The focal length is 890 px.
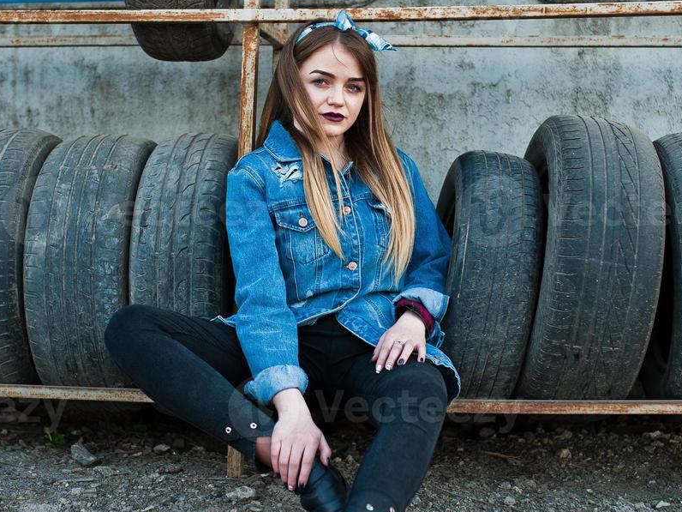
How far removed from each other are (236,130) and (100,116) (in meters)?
0.61

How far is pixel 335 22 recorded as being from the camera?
2.40 metres

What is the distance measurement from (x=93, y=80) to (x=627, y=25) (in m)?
2.33

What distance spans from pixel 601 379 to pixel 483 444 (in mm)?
702

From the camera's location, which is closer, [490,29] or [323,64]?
[323,64]

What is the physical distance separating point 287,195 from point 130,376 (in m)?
0.60

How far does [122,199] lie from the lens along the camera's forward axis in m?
2.62

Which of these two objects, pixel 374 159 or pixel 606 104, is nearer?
pixel 374 159

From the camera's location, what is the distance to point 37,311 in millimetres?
2562

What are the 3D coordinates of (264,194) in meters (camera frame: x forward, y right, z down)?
(2.32, -0.20, -0.16)

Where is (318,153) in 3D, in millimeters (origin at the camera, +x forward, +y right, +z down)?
(2362, -61, -273)

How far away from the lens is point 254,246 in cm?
223

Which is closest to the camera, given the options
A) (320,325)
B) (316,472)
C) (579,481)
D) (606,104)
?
(316,472)

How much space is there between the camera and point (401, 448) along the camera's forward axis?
1.86 m

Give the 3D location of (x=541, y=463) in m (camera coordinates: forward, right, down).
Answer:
(2.88, 0.64, 0.66)

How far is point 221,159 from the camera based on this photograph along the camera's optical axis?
2.68 metres

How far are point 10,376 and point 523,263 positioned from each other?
1.54 meters

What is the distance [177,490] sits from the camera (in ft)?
8.57

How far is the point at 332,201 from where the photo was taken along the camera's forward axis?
2349mm

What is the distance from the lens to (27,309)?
257cm

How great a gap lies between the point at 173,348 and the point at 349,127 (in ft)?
2.53

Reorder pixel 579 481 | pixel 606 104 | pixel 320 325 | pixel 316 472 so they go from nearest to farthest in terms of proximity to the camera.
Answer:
pixel 316 472, pixel 320 325, pixel 579 481, pixel 606 104

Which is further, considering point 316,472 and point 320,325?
point 320,325
